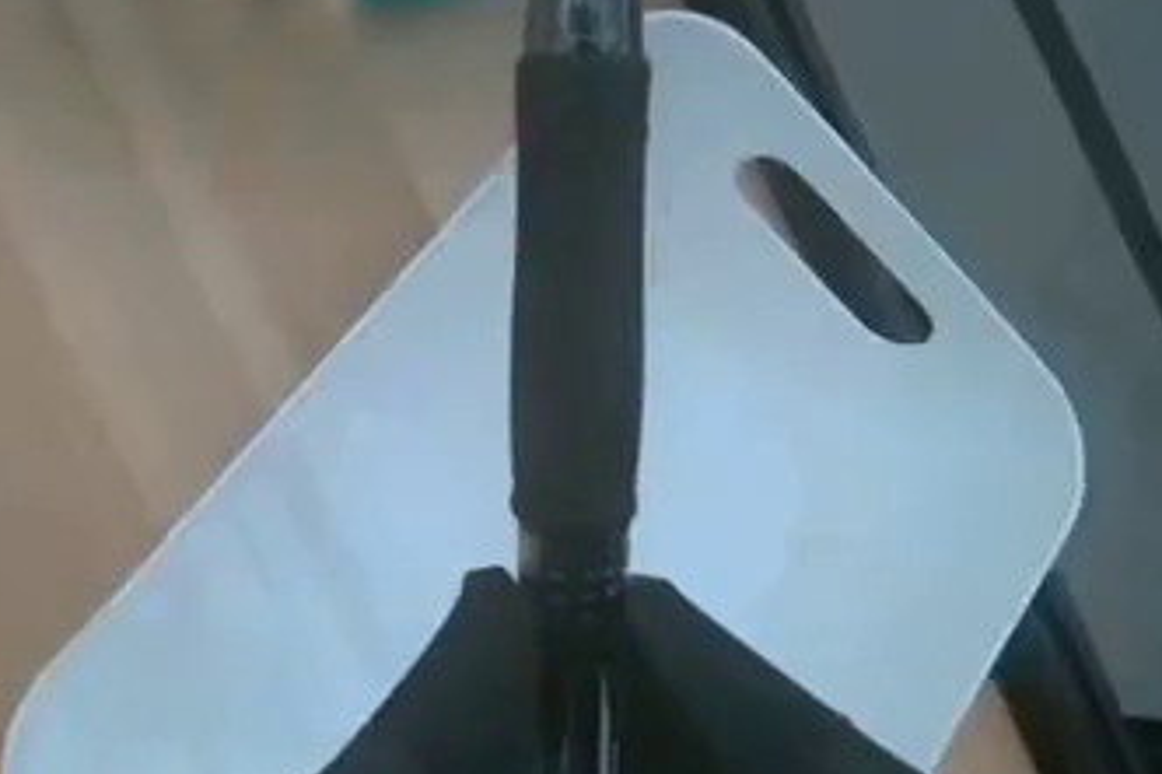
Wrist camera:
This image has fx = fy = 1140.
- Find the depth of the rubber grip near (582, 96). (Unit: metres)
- Roughly 0.080 m.
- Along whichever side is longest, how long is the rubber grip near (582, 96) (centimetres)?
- Roughly 3.5 cm.
